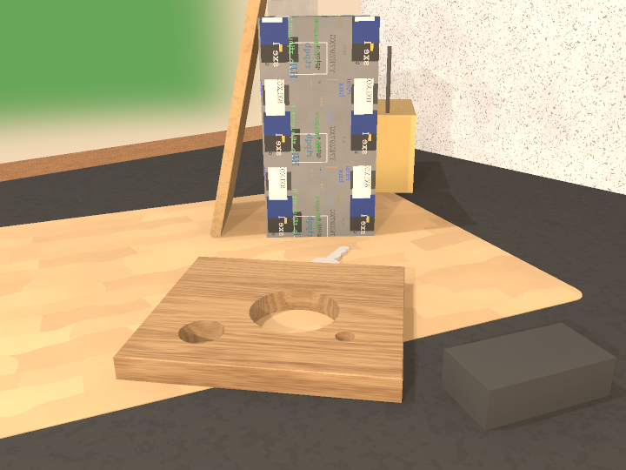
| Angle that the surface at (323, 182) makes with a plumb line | 0 degrees |
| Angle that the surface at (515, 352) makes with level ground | 0 degrees |
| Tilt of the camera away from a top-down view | 69 degrees |
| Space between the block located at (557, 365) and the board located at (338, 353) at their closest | 0.019 metres |
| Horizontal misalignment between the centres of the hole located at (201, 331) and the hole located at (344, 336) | 0.078 metres |
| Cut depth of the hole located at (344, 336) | 0.005 metres |
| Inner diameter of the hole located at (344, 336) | 0.011 metres |
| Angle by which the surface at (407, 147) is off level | 90 degrees |
